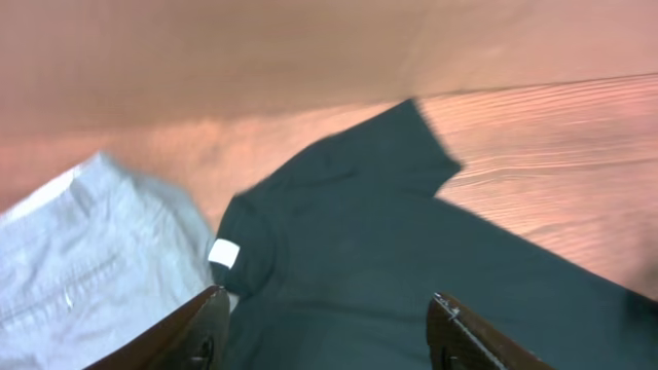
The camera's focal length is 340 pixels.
Q1. Give the along-axis distance from the fingertip plane to the black T-shirt at <355, 245>. (Unit: centimeters)
A1. 33.5cm

Q2. Along the direction of approach, how far does the cloth at <106, 236> lie ahead of the tips, in centimeters?
A2. 24.3cm

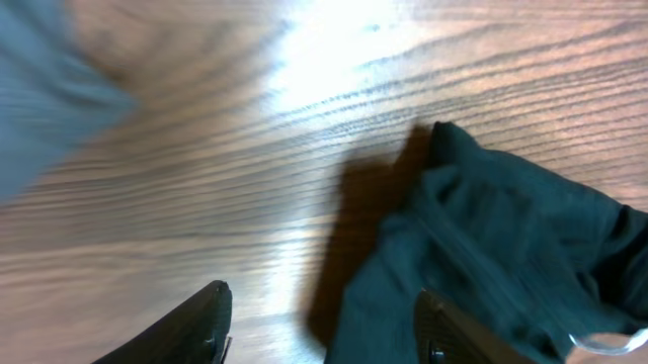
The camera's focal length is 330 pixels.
Q3. Give the along-axis distance from the fingertip plane to the fabric at <504, 238>. (Unit: centimeters)
A3. 7.6cm

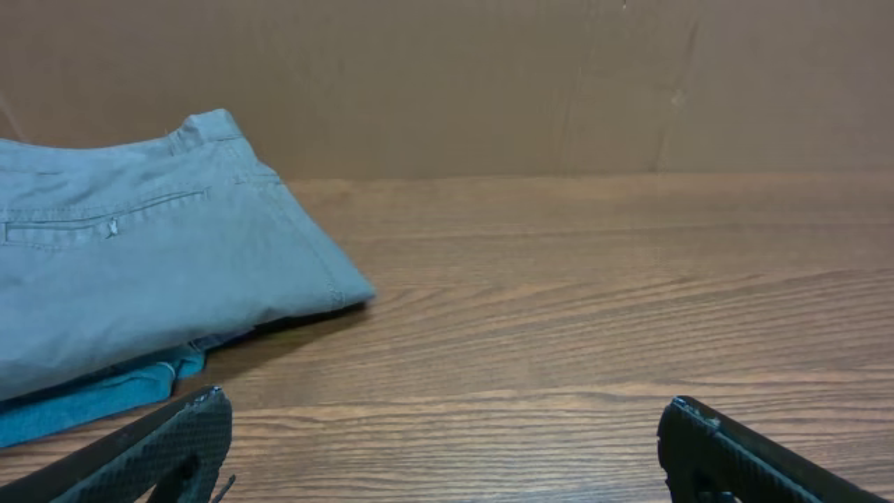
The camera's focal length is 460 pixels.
Q4. Give the along-axis distance from the fingertip plane to the cloth at <165, 250>. (Unit: centimeters)
A4. 20.7cm

